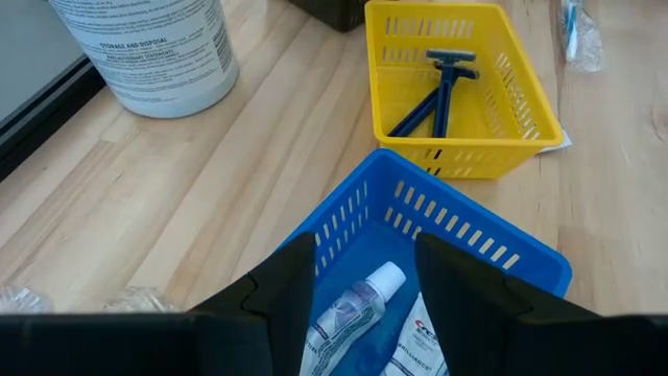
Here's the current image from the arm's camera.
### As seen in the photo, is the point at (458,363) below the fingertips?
Yes.

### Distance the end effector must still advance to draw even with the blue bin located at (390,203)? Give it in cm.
~9.8 centimetres.

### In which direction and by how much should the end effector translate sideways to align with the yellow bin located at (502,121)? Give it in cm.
Right: 11.5 centimetres.

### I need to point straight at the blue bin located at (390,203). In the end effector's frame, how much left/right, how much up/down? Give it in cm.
Right: 2.3 centimetres / down: 2.3 centimetres.

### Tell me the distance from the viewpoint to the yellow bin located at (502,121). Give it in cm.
~25.6 centimetres.

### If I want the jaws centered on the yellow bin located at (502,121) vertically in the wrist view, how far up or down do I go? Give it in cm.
Up: 1.8 centimetres.

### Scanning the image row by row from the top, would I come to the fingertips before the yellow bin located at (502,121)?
No.

